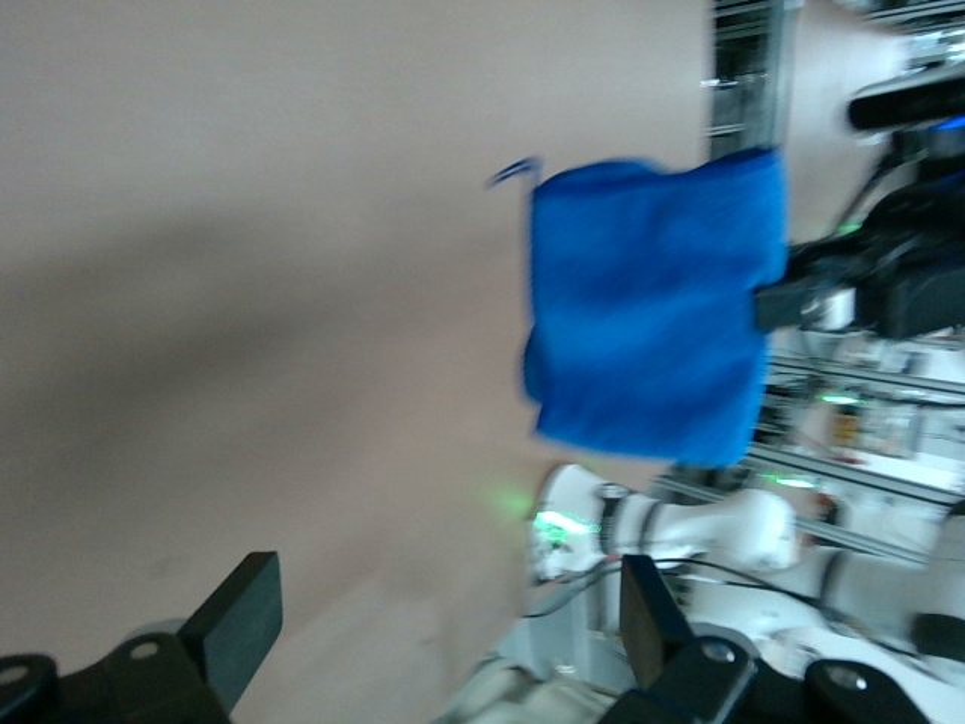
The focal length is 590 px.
(1) Any idea how wide the bright blue towel is?
Solution: roughly 116 millimeters
